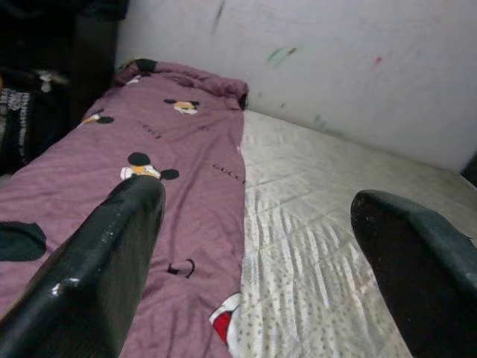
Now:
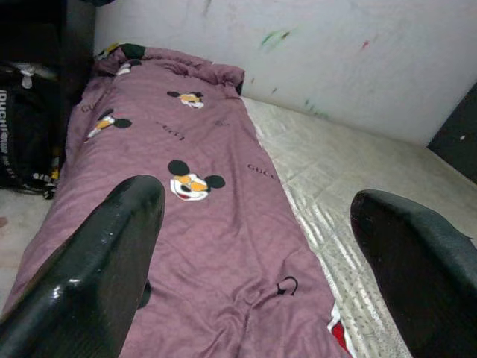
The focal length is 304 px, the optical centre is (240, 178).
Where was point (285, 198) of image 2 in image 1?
[240, 197]
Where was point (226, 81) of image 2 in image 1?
[229, 94]
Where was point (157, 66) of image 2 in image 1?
[165, 78]
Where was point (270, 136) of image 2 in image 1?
[261, 145]
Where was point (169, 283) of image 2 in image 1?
hidden
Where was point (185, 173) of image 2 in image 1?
[142, 164]
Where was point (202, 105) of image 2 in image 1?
[195, 112]
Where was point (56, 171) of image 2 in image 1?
hidden
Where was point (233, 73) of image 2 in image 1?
[235, 86]
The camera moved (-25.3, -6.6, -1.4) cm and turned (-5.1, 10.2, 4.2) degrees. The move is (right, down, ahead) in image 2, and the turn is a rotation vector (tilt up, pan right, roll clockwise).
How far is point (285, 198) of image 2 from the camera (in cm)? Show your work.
Same point in image 1: (240, 197)
Lens distortion: small
With the camera's turn undone = (240, 197) rotated by (5.1, -10.2, -4.2) degrees = (186, 172)
Disparity in x = 186 - 285 = -99 px
Pixels from centre = 186 - 240 = -54 px
Depth = (focal length * move right - pixels from centre * move ahead) / disparity = (304 * (-25.3) - (-54) * (-1.4)) / (-99) = (-7691.2 - 75.6) / (-99) = -7766.8 / (-99) = 78.5 cm
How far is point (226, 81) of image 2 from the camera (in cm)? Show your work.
Same point in image 1: (229, 94)
Lens distortion: small
With the camera's turn undone = (229, 94) rotated by (5.1, -10.2, -4.2) degrees = (165, 65)
Disparity in x = 165 - 226 = -61 px
Pixels from centre = 165 - 240 = -75 px
Depth = (focal length * move right - pixels from centre * move ahead) / disparity = (304 * (-25.3) - (-75) * (-1.4)) / (-61) = (-7691.2 - 105) / (-61) = -7796.2 / (-61) = 127.8 cm
